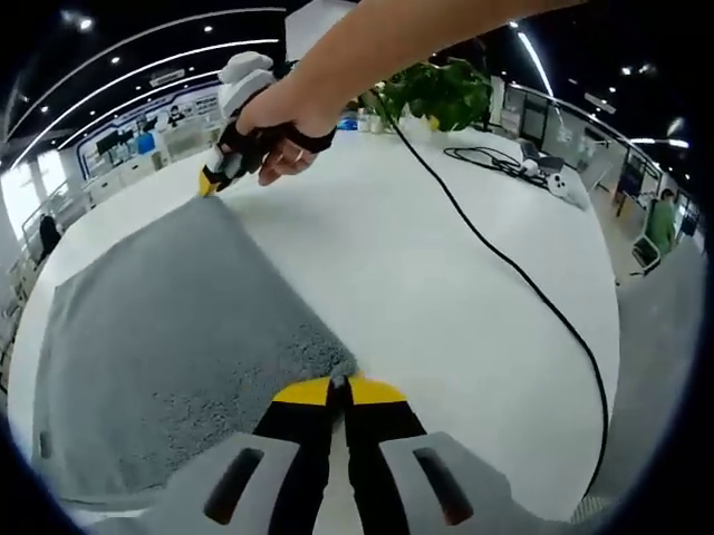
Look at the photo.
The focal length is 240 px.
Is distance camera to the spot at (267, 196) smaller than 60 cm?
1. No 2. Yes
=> 2.
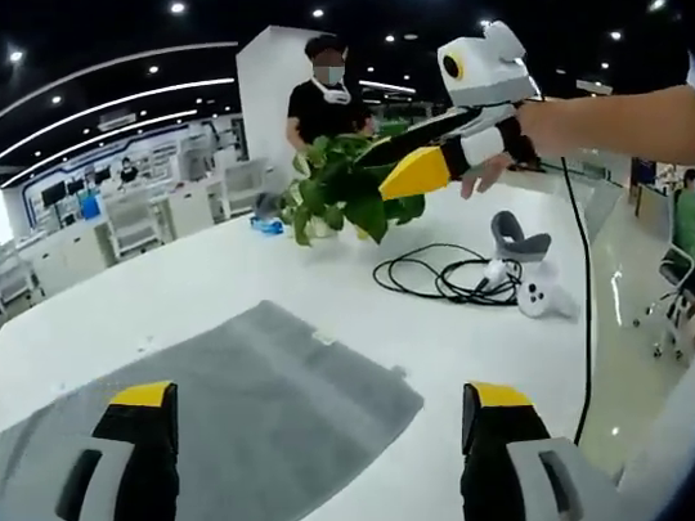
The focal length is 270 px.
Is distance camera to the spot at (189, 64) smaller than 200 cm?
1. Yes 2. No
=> 2.
